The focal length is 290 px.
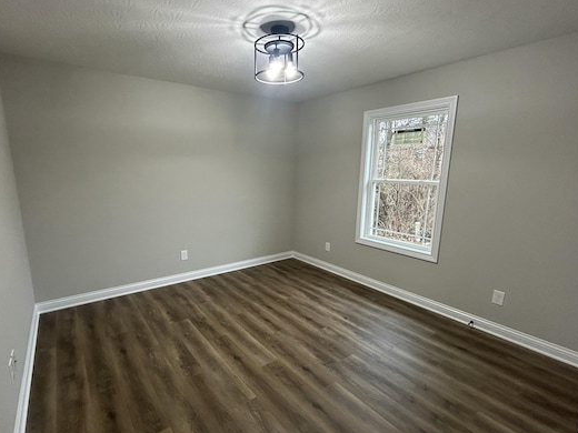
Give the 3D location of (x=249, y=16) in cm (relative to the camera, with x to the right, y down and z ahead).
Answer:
(-28, -133, 197)

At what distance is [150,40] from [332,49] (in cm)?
149

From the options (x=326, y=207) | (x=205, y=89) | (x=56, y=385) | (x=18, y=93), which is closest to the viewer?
(x=56, y=385)

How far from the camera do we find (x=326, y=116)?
165 inches

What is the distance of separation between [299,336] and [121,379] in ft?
4.73

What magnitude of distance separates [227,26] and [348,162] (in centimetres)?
232

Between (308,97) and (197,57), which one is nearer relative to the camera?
(197,57)

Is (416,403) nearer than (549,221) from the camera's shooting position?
Yes

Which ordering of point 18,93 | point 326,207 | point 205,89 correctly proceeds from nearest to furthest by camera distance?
point 18,93
point 205,89
point 326,207

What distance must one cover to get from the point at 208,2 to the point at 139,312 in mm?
2761

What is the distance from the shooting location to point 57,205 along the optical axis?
2761 mm

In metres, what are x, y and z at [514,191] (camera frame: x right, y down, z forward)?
(1.88, -0.21, 2.67)

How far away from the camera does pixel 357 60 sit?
2.83 meters

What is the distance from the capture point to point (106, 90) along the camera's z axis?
293cm

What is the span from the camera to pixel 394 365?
231 centimetres

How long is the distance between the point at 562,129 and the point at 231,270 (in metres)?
3.70

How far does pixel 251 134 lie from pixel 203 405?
3.37m

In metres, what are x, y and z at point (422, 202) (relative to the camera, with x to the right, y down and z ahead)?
(1.44, -0.15, 3.38)

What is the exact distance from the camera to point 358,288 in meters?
3.76

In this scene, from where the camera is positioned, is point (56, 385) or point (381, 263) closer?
point (56, 385)

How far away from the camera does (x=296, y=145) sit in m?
4.68

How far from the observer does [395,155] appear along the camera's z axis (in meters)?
3.61

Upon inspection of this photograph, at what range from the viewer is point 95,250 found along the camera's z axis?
3.04 meters
